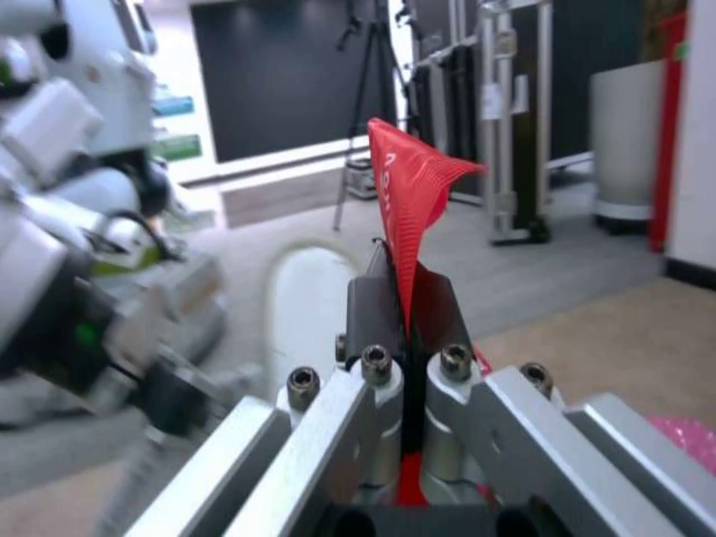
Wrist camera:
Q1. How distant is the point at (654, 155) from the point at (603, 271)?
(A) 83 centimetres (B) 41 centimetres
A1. B

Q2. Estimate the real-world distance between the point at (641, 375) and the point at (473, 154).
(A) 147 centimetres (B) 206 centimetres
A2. A

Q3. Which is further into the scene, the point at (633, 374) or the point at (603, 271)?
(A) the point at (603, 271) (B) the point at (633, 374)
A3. A

